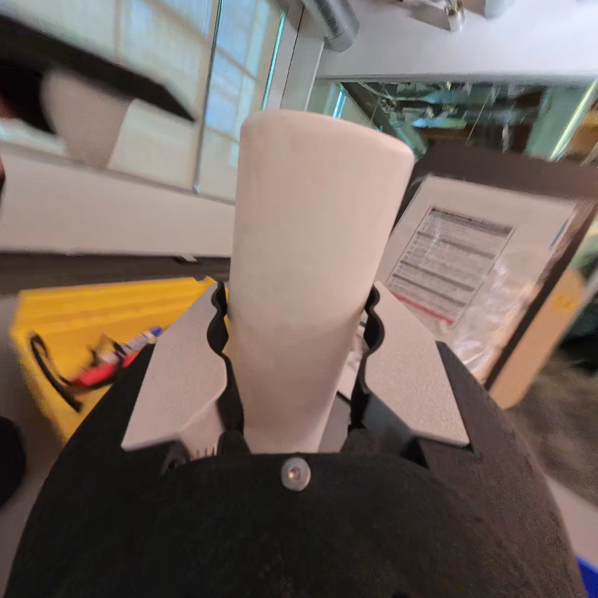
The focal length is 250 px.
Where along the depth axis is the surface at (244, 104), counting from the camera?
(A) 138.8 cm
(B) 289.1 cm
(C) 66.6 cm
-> (B) 289.1 cm
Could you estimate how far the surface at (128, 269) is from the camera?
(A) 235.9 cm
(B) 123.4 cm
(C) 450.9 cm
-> (A) 235.9 cm
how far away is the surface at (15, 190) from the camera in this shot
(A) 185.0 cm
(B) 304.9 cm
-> (A) 185.0 cm
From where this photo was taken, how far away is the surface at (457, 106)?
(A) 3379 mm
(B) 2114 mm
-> (A) 3379 mm
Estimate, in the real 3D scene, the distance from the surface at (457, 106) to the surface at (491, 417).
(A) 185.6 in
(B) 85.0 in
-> (A) 185.6 in
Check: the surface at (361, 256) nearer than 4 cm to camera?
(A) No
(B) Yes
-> (A) No
